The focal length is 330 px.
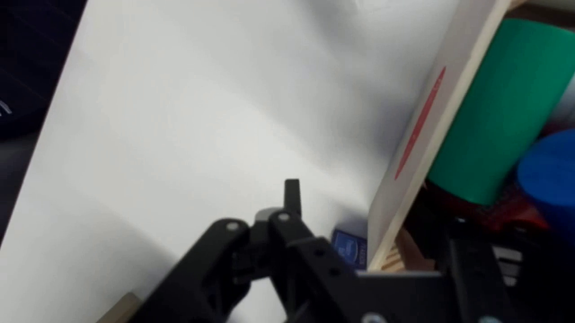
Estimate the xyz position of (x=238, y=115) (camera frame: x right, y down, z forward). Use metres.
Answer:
(-0.032, -0.029, 0.200)

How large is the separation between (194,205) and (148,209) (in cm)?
3.7

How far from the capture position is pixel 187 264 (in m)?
0.097

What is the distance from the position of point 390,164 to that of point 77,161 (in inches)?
8.49

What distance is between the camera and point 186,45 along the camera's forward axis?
0.194 metres

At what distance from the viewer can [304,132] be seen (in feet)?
0.638

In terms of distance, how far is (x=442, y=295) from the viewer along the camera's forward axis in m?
0.088

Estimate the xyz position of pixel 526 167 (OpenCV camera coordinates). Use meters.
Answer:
(0.084, 0.001, 0.117)

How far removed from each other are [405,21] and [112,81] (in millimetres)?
179

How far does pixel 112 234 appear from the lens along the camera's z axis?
250mm

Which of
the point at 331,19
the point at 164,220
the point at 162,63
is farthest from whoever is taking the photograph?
the point at 164,220

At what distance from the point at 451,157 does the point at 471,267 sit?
0.191 feet

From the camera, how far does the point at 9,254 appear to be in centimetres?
28.3

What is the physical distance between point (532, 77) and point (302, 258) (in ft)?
0.321

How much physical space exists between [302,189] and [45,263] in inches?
9.22

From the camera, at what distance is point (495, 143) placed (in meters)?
0.120

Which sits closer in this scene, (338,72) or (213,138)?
(338,72)

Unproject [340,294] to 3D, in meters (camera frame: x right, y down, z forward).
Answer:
(0.012, 0.031, 0.077)

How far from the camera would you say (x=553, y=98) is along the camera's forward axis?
0.114 m

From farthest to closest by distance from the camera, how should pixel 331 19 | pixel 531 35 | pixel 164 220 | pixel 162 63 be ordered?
pixel 164 220
pixel 162 63
pixel 331 19
pixel 531 35

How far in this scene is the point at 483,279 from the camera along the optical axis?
3.34 inches

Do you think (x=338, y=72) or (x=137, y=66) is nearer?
(x=338, y=72)
